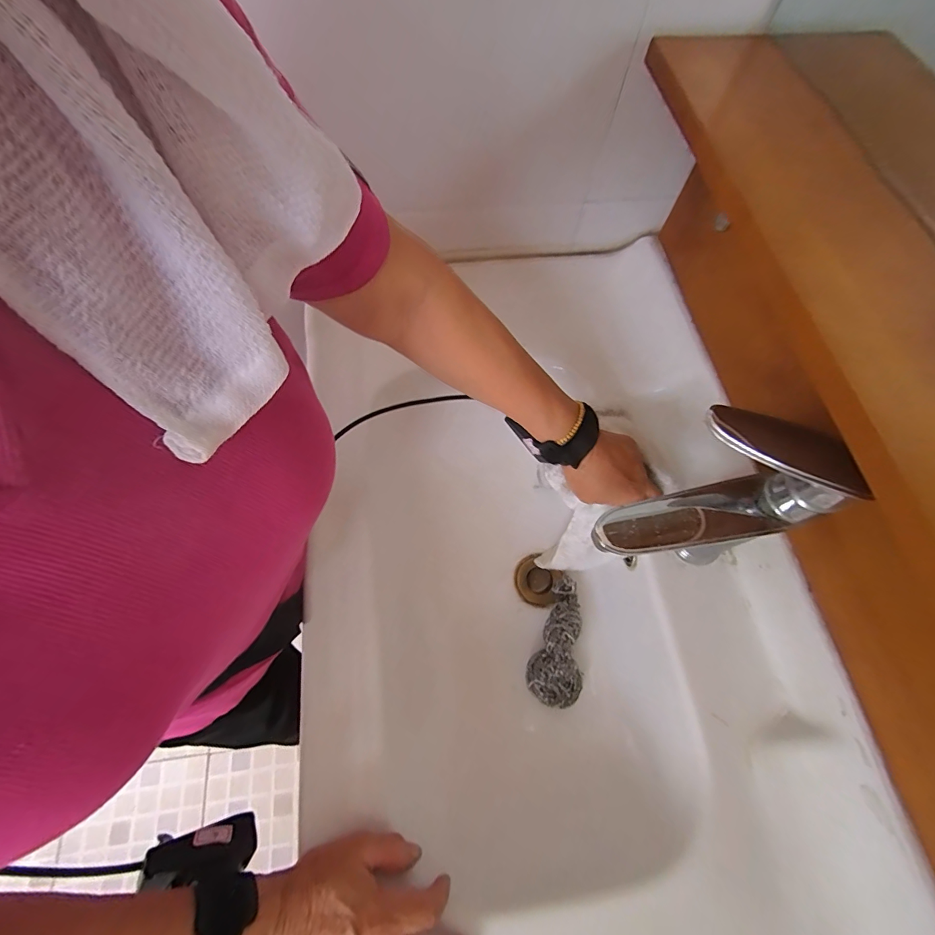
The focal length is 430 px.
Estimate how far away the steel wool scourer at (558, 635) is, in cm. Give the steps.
Edges: (563, 574), (562, 709)
Actual size ~ 15.6 cm
Apparent size = sqrt((563 - 562)**2 + (709 - 574)**2) = 135 px
Distance = focal length * actual size / apparent size = 430 * 15.6 / 135 = 49.7 cm
